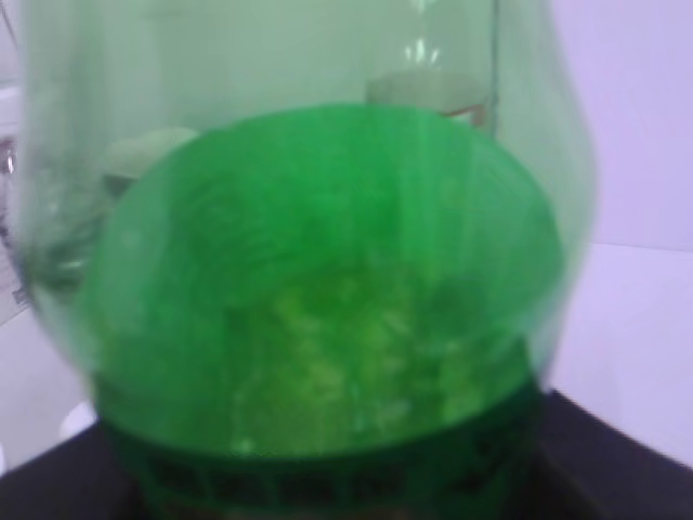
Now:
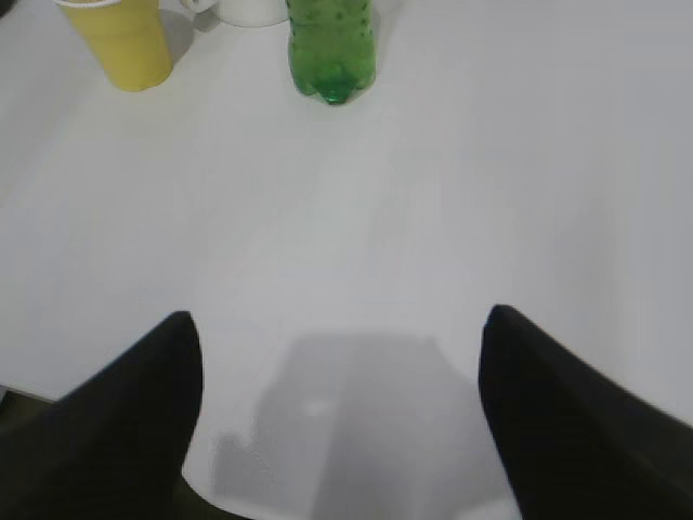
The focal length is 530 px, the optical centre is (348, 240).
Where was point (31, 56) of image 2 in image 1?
out of view
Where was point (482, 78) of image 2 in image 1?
out of view
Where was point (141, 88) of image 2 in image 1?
out of view
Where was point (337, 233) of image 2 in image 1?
out of view
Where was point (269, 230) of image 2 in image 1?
out of view
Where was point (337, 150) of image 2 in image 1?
out of view
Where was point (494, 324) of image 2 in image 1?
on the gripper
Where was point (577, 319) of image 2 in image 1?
out of view
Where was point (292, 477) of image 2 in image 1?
out of view
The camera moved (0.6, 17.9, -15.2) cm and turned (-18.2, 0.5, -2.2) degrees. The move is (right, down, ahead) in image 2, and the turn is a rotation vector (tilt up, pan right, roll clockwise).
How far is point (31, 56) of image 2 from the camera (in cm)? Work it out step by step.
In image 1: out of view, so can't triangulate
Depth by eye ≈ 37.9 cm
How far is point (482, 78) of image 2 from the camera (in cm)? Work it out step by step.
In image 1: out of view, so can't triangulate
Depth by eye ≈ 34.7 cm
